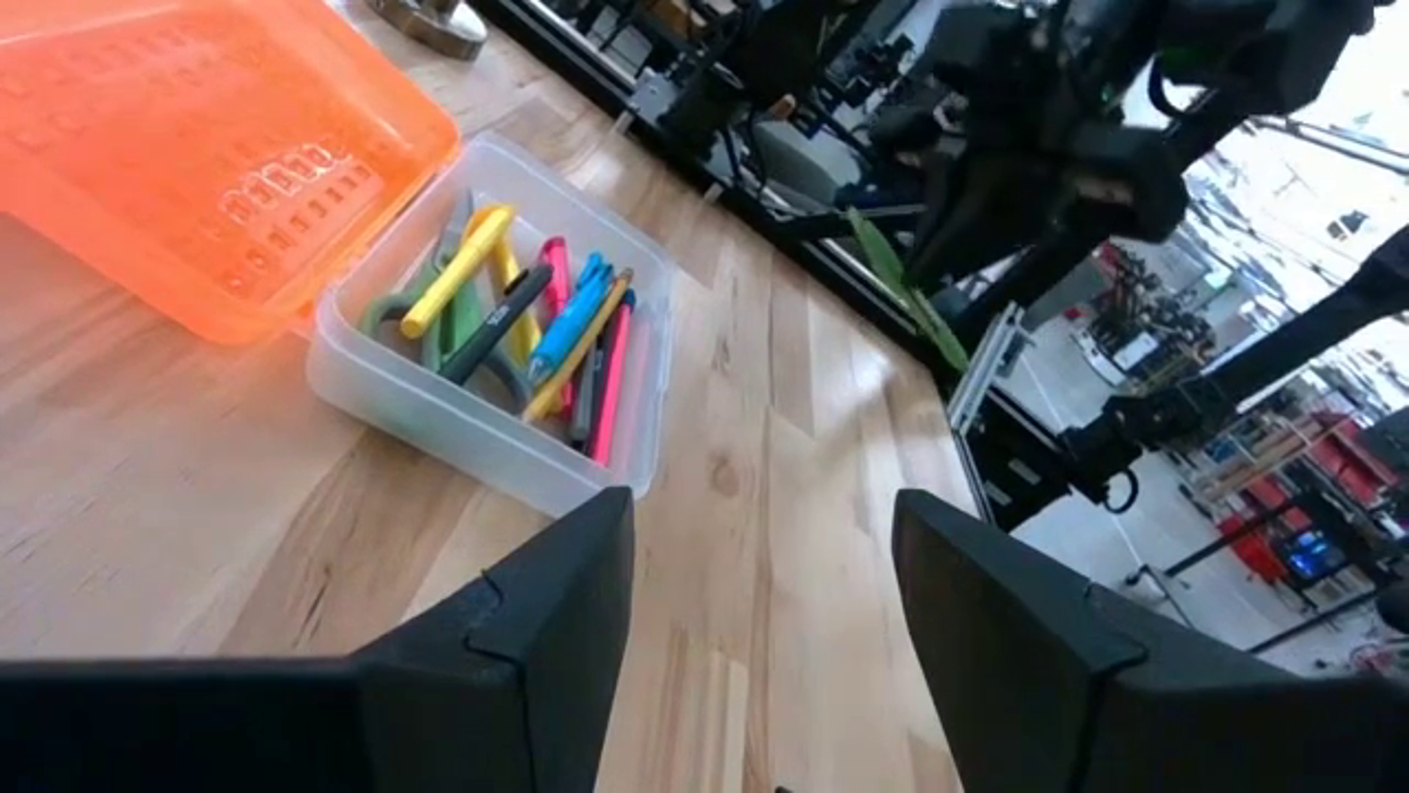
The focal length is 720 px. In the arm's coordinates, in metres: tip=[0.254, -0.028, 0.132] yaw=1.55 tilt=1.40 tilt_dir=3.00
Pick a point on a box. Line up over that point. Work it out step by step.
Box: at (364, 377)
Where the gripper would land: below the picture
Gap right in the picture ≈ -0.073 m
Gap up in the picture ≈ 0.118 m
Picture right, in the arm's axes = (cos(yaw), sin(yaw)) = (cos(1.55), sin(1.55)) = (0.021, 1.000)
Picture up, in the arm's axes = (-sin(yaw), cos(yaw)) = (-1.000, 0.021)
Move = gap right × picture right + gap up × picture up = -0.073 × (0.021, 1.000) + 0.118 × (-1.000, 0.021) = (-0.120, -0.071) m
Target = tip + move = (0.254, -0.028) + (-0.120, -0.071) = (0.134, -0.099) m
Length of the move = √((-0.120)² + (-0.071)²) = 0.139 m
Lined up to begin with (within 0.02 m)? 0.139 ≥ 0.02, so no
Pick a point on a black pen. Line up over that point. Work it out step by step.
Black pen: at (531, 283)
Where the gripper would land: below the picture
Gap right in the picture ≈ -0.042 m
Gap up in the picture ≈ 0.236 m
Picture right, in the arm's axes = (cos(yaw), sin(yaw)) = (cos(1.55), sin(1.55)) = (0.021, 1.000)
Picture up, in the arm's axes = (-sin(yaw), cos(yaw)) = (-1.000, 0.021)
Move = gap right × picture right + gap up × picture up = -0.042 × (0.021, 1.000) + 0.236 × (-1.000, 0.021) = (-0.237, -0.037) m
Target = tip + move = (0.254, -0.028) + (-0.237, -0.037) = (0.017, -0.065) m
Length of the move = √((-0.237)² + (-0.037)²) = 0.240 m
Lined up to begin with (within 0.02 m)? 0.240 ≥ 0.02, so no
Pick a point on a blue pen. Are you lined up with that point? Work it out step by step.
Blue pen: at (564, 331)
Where the gripper would land: below the picture
Gap right in the picture ≈ -0.018 m
Gap up in the picture ≈ 0.216 m
Picture right, in the arm's axes = (cos(yaw), sin(yaw)) = (cos(1.55), sin(1.55)) = (0.021, 1.000)
Picture up, in the arm's axes = (-sin(yaw), cos(yaw)) = (-1.000, 0.021)
Move = gap right × picture right + gap up × picture up = -0.018 × (0.021, 1.000) + 0.216 × (-1.000, 0.021) = (-0.216, -0.013) m
Target = tip + move = (0.254, -0.028) + (-0.216, -0.013) = (0.038, -0.041) m
Length of the move = √((-0.216)² + (-0.013)²) = 0.216 m
Lined up (within 0.02 m)? 0.216 ≥ 0.02, so no
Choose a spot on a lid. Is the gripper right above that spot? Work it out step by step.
Lid: at (223, 142)
Where the gripper would land: below the picture
Gap right in the picture ≈ -0.177 m
Gap up in the picture ≈ 0.220 m
Picture right, in the arm's axes = (cos(yaw), sin(yaw)) = (cos(1.55), sin(1.55)) = (0.021, 1.000)
Picture up, in the arm's axes = (-sin(yaw), cos(yaw)) = (-1.000, 0.021)
Move = gap right × picture right + gap up × picture up = -0.177 × (0.021, 1.000) + 0.220 × (-1.000, 0.021) = (-0.224, -0.172) m
Target = tip + move = (0.254, -0.028) + (-0.224, -0.172) = (0.030, -0.200) m
Length of the move = √((-0.224)² + (-0.172)²) = 0.282 m
Lined up (within 0.02 m)? 0.282 ≥ 0.02, so no
